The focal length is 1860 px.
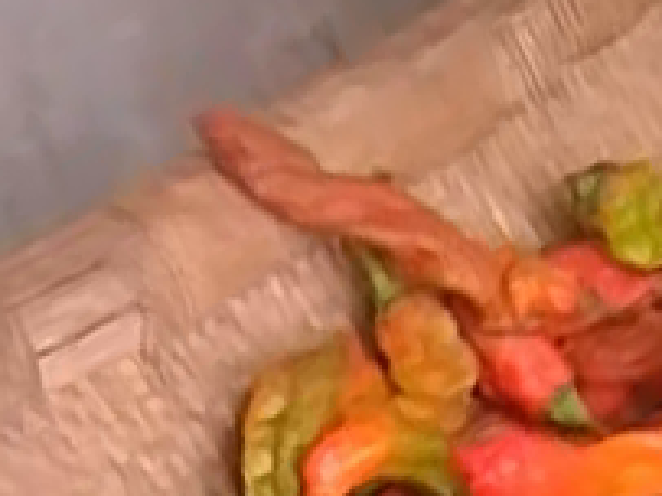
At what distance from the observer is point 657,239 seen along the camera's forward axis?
550 millimetres

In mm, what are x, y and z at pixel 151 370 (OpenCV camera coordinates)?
(-47, 32, 497)

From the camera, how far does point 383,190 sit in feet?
1.68

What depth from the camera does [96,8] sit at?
3.328 ft

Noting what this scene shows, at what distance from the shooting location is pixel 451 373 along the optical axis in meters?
0.50

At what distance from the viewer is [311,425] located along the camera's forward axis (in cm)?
48.2

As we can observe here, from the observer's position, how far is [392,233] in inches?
19.76

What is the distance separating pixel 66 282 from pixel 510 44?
0.17m

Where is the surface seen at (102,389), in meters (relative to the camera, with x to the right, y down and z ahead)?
(-0.059, 0.037, 0.489)

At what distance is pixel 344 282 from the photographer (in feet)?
1.76

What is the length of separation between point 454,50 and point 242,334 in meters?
0.11

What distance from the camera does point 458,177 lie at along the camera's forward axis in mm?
558

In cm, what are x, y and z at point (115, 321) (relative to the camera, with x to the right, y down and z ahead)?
(-5.6, 1.9, 48.7)

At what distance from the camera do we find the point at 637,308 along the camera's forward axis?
562 millimetres
